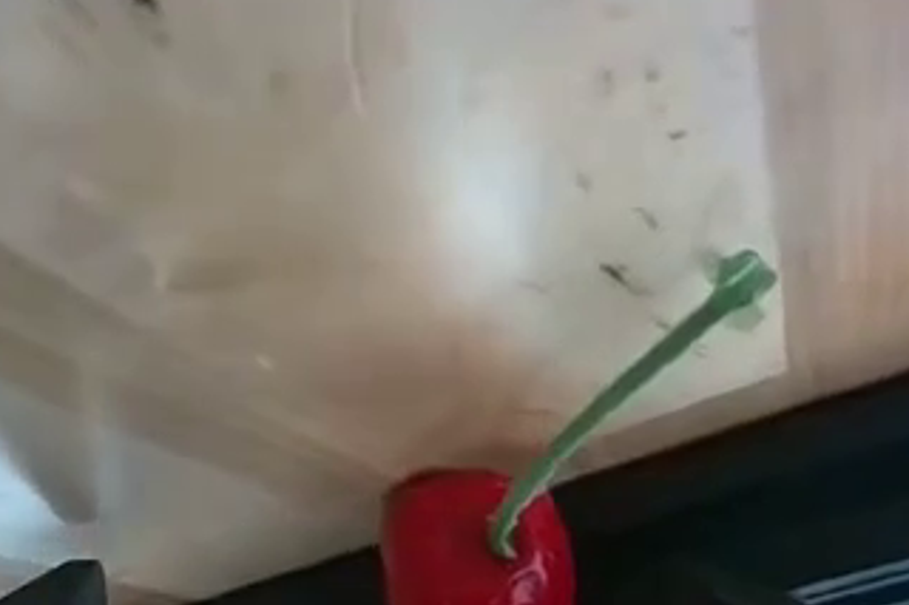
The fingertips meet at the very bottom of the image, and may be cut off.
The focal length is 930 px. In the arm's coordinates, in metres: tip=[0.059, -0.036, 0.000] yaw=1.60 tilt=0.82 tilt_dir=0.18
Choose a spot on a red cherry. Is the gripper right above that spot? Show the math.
Red cherry: at (475, 563)
Going straight down, the gripper lands at: (411, 597)
Offset right in the picture ≈ 0.006 m
Offset up in the picture ≈ 0.009 m
Picture right, in the arm's axes = (cos(yaw), sin(yaw)) = (cos(1.60), sin(1.60)) = (-0.029, 1.000)
Picture up, in the arm's axes = (-sin(yaw), cos(yaw)) = (-1.000, -0.029)
Move = offset right · picture right + offset up · picture up = 0.006 · (-0.029, 1.000) + 0.009 · (-1.000, -0.029) = (-0.009, 0.006) m
Goal = tip + move = (0.059, -0.036) + (-0.009, 0.006) = (0.050, -0.030) m
Length of the move = √((-0.009)² + 0.006²) = 0.011 m
Lined up (within 0.02 m)? 0.011 < 0.02, so yes
